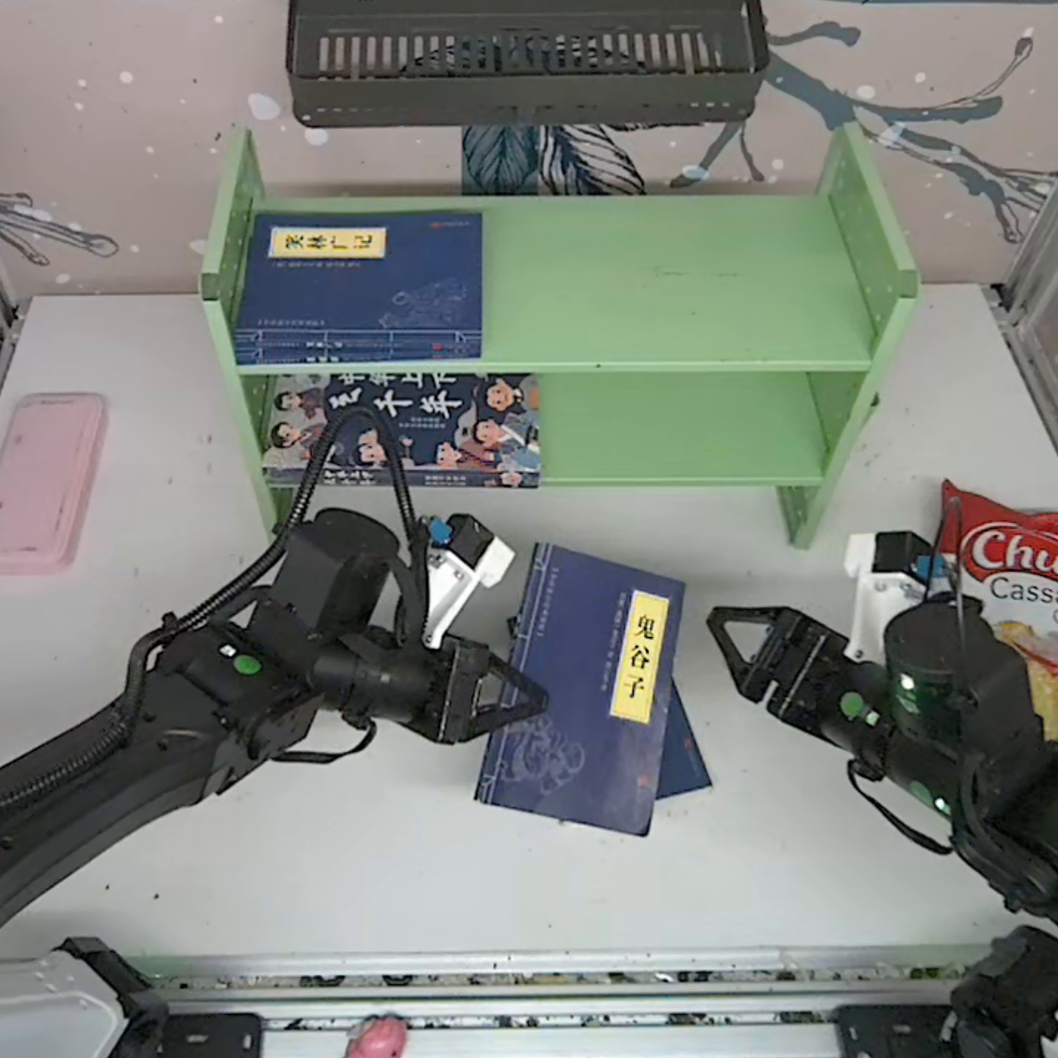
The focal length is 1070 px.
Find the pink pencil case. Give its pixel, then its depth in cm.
(49, 451), 107.1 cm
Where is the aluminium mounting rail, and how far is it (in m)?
(717, 1057), 0.760 m
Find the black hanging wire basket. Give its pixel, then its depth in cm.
(404, 48), 107.7 cm
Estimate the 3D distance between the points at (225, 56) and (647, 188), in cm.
46.7
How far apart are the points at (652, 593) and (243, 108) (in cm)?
63.3
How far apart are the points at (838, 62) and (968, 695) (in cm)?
68.8
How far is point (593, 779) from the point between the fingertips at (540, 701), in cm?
6.4
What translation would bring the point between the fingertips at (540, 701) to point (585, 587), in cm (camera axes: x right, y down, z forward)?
3.4, -7.9, 0.9
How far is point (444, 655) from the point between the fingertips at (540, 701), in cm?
10.6
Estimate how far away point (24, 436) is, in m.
1.08
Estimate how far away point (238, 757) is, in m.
0.58
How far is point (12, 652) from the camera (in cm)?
95.6
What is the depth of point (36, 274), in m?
1.24
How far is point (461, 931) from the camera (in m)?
0.81
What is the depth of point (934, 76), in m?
1.06
